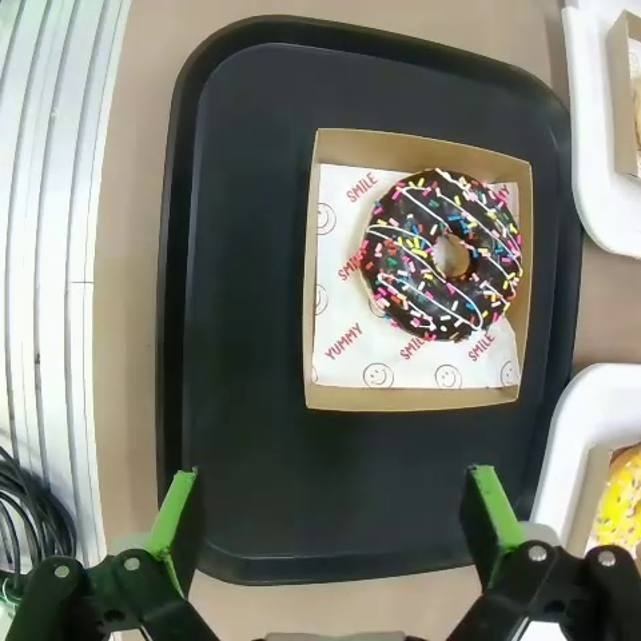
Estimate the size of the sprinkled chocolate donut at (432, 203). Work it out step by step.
True size ≈ 8.9 cm
Opposite edges: (406, 179), (476, 329)
Apparent size = √((476 − 406)² + (329 − 179)²) = 166 px
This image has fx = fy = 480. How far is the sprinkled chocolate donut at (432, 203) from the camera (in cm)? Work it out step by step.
Depth = focal length × true size / apparent size = 480 × 8.9 / 166 = 25.7 cm
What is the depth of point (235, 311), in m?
0.268
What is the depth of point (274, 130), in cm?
25.9
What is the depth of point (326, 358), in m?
0.274
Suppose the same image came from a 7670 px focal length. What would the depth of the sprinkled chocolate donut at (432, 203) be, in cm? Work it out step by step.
Depth = focal length × true size / apparent size = 7670 × 8.9 / 166 = 411.2 cm
